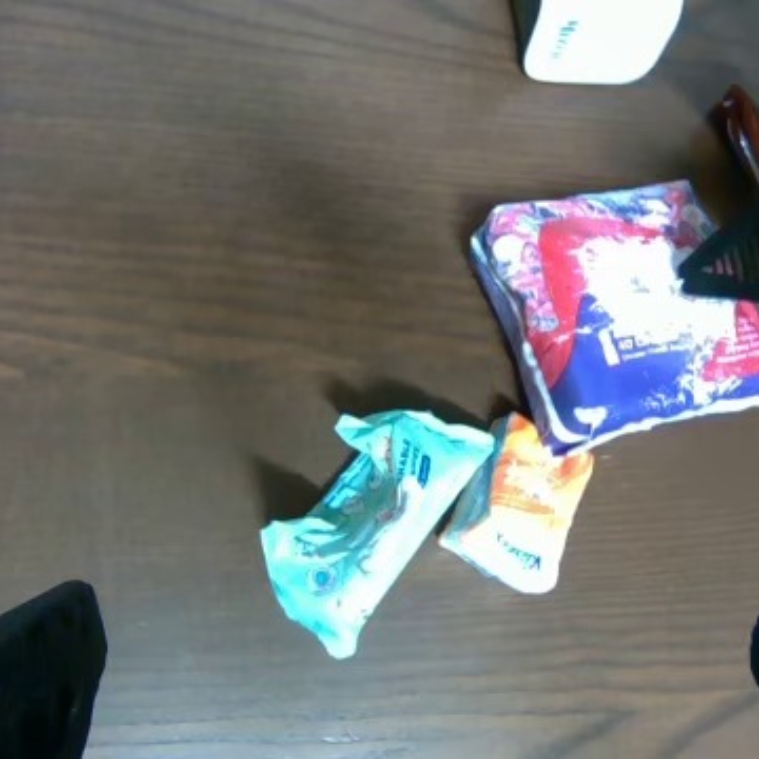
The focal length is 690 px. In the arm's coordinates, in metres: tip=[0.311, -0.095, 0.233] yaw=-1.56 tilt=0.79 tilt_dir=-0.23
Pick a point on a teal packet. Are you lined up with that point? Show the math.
Teal packet: pixel (338, 551)
Going straight down, the gripper lands at: (307, 601)
Gap right in the image ≈ 0.012 m
Gap up in the image ≈ 0.021 m
Image right, in the arm's axes = (cos(yaw), sin(yaw)) = (cos(-1.56), sin(-1.56)) = (0.011, -1.000)
Image up, in the arm's axes = (-sin(yaw), cos(yaw)) = (1.000, 0.011)
Move = gap right × image right + gap up × image up = 0.012 × (0.011, -1.000) + 0.021 × (1.000, 0.011) = (0.021, -0.012) m
Goal = tip + move = (0.311, -0.095) + (0.021, -0.012) = (0.332, -0.107) m
Distance to move = √(0.021² + (-0.012)²) = 0.024 m
Lined up (within 0.02 m)? 0.024 ≥ 0.02, so no
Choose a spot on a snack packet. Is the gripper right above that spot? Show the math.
Snack packet: pixel (507, 534)
Going straight down, the gripper lands at: (307, 601)
Gap right in the image ≈ 0.090 m
Gap up in the image ≈ 0.030 m
Image right, in the arm's axes = (cos(yaw), sin(yaw)) = (cos(-1.56), sin(-1.56)) = (0.011, -1.000)
Image up, in the arm's axes = (-sin(yaw), cos(yaw)) = (1.000, 0.011)
Move = gap right × image right + gap up × image up = 0.090 × (0.011, -1.000) + 0.030 × (1.000, 0.011) = (0.031, -0.090) m
Goal = tip + move = (0.311, -0.095) + (0.031, -0.090) = (0.342, -0.185) m
Distance to move = √(0.031² + (-0.090)²) = 0.095 m
Lined up (within 0.02 m)? 0.095 ≥ 0.02, so no
